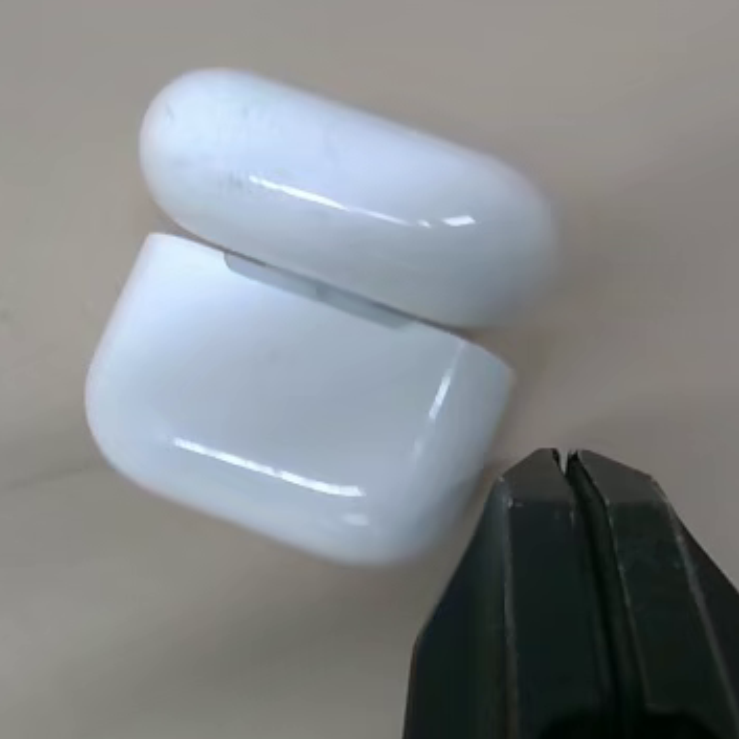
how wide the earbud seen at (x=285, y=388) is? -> About 1.8 in.
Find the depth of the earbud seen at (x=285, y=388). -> About 3.7 in.
